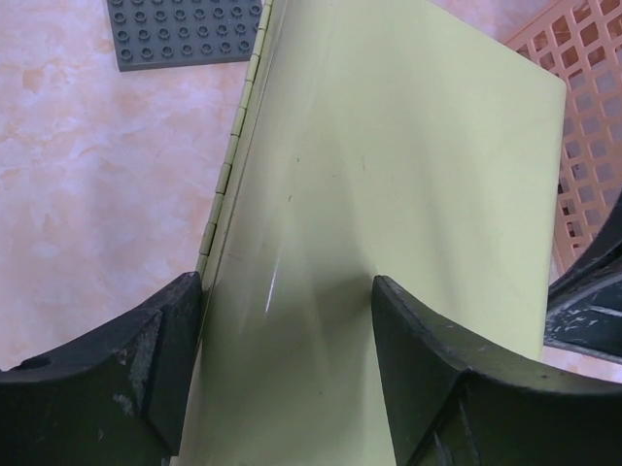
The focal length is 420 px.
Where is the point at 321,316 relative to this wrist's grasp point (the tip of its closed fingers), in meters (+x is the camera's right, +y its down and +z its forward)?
(0.013, 0.009, -0.005)

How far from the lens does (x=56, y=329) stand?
0.291 m

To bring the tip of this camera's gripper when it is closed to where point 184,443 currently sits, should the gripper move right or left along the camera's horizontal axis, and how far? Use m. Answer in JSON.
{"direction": "left", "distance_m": 0.029}

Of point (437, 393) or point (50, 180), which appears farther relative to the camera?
point (50, 180)

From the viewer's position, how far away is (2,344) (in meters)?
0.280

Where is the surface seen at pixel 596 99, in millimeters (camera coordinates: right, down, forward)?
(237, -111, 361)

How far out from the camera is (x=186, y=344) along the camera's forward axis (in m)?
0.121

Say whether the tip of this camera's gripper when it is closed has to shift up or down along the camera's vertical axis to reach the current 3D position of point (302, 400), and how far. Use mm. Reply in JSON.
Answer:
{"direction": "down", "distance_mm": 36}

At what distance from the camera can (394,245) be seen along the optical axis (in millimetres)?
160

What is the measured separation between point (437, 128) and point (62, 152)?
0.277 metres

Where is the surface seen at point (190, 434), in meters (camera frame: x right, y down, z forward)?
(-0.037, 0.062, 0.125)

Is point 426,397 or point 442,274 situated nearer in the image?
point 426,397

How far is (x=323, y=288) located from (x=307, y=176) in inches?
1.55

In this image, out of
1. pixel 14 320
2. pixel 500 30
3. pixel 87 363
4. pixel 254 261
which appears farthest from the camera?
pixel 500 30

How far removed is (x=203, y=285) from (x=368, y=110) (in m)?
0.089

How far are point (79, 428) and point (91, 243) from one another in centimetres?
27.9

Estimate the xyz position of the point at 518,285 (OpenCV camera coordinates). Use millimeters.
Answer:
(90, 23, 188)

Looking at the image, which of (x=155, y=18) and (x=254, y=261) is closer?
(x=254, y=261)

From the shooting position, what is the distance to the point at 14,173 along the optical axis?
0.297m

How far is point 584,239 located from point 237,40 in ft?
1.165

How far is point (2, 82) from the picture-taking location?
0.303 m

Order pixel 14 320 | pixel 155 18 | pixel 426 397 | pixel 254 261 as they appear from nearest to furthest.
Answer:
1. pixel 426 397
2. pixel 254 261
3. pixel 14 320
4. pixel 155 18

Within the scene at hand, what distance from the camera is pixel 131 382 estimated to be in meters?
0.080

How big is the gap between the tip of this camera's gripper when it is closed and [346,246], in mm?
26

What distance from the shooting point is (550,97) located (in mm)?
207

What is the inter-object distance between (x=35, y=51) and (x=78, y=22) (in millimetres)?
41

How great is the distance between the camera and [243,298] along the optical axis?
13.2 cm
